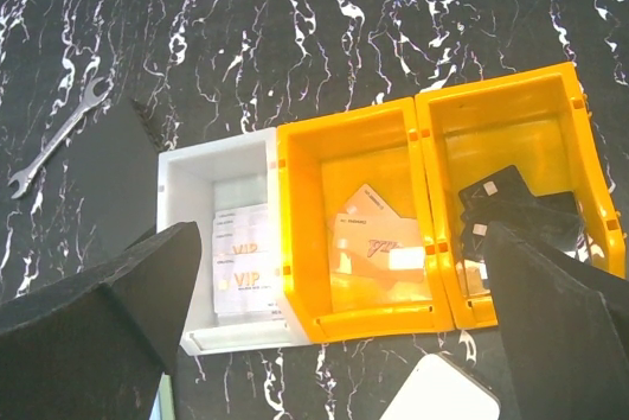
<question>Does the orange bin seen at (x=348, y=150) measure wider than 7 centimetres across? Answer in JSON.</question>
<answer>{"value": true}</answer>
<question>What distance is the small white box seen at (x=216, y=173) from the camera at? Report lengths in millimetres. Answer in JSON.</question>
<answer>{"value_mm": 505}</answer>
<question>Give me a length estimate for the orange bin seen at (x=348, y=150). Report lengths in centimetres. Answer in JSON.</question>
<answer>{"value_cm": 18.0}</answer>
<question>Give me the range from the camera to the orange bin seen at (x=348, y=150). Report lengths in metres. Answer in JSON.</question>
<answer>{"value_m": 0.474}</answer>
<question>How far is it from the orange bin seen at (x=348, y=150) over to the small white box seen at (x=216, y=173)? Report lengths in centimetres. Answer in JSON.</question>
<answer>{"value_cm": 13.6}</answer>
